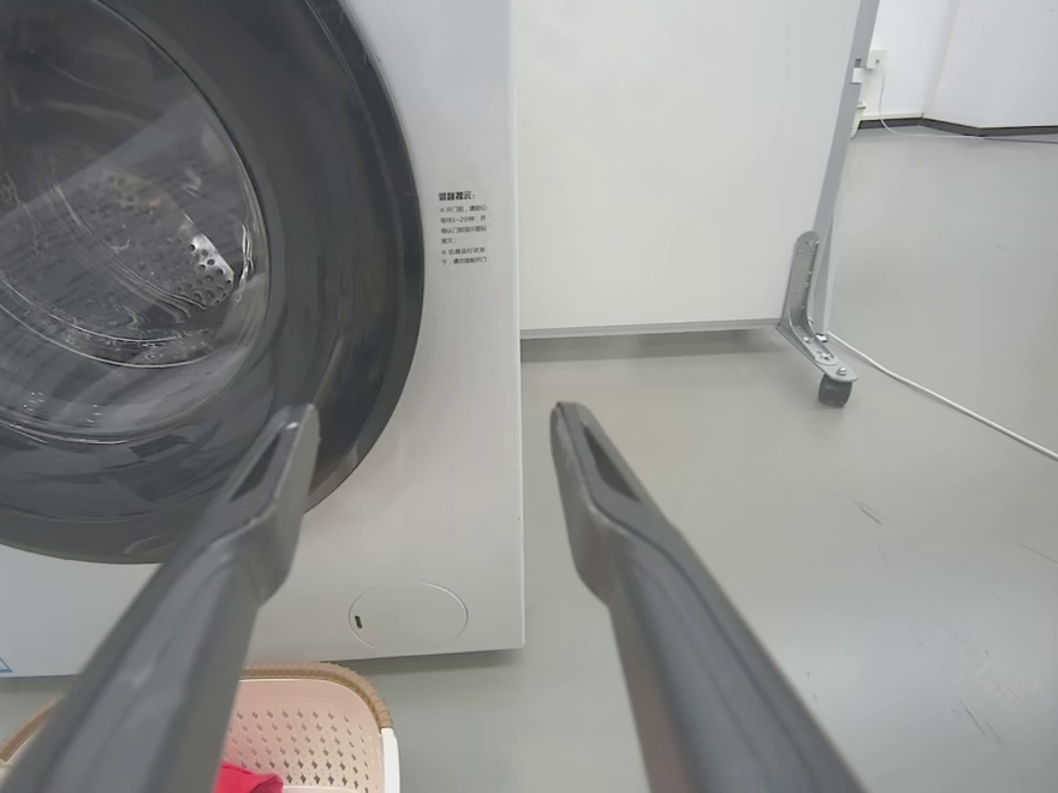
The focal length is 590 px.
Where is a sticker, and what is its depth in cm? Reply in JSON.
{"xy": [462, 212], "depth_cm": 37.2}
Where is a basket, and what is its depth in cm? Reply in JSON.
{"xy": [307, 734], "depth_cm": 49.4}
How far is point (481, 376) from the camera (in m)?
0.434
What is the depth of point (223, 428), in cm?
43.6
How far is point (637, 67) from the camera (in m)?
0.872
